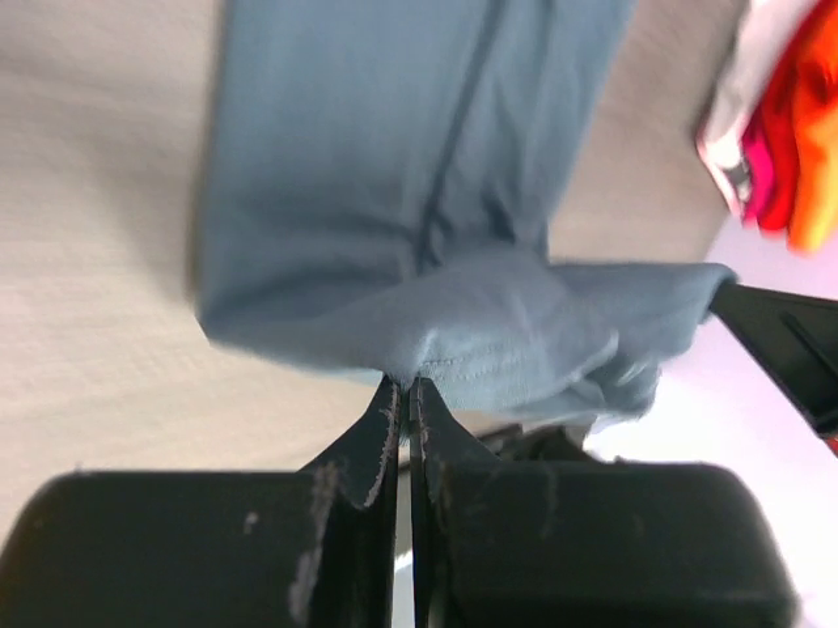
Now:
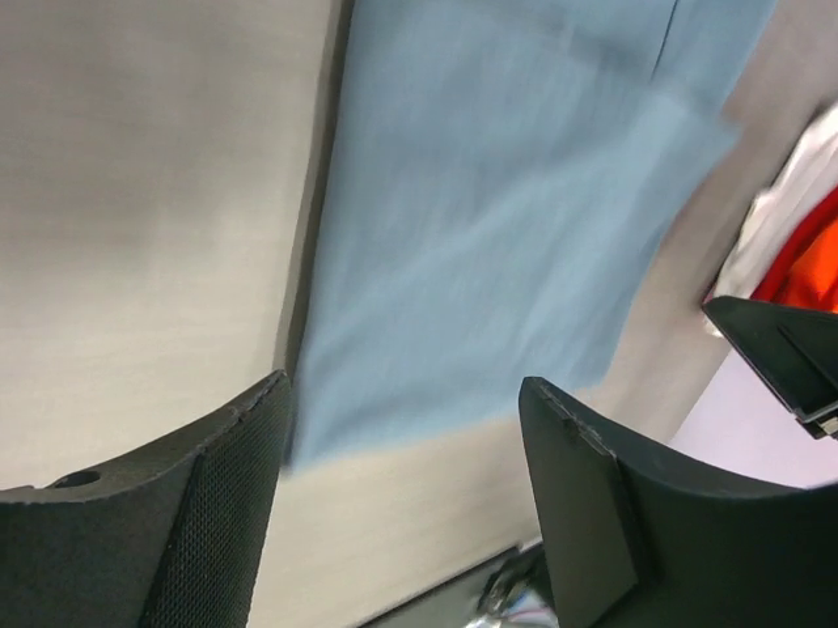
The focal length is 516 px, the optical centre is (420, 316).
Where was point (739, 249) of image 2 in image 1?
[731, 65]
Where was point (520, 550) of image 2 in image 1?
[522, 433]
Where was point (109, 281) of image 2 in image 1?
out of view
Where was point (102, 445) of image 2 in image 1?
out of view
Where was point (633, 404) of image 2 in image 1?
[631, 261]
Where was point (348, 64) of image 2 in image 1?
out of view
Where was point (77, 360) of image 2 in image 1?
out of view
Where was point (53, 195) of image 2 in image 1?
out of view
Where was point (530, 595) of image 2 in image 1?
hidden
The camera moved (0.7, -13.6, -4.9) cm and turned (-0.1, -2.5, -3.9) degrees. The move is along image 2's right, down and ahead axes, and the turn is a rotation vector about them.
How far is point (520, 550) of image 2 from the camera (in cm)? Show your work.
In image 1: (522, 433)
Lens distortion: small
Corrected for the turn = (522, 433) rotated by (0.1, 2.5, 3.9) degrees = (537, 441)
Parallax in y = 441 - 550 = -109 px
Pixels from centre = 441 - 316 = 125 px
Depth = (focal length * move down - pixels from centre * move ahead) / parallax = (516 * (-13.6) - 125 * (-4.9)) / (-109) = (-7017.6 - (-612.5)) / (-109) = -6405.1 / (-109) = 58.8 cm
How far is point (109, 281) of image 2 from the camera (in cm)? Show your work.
In image 1: out of view, so can't triangulate
Depth by eye: about 16.2 cm
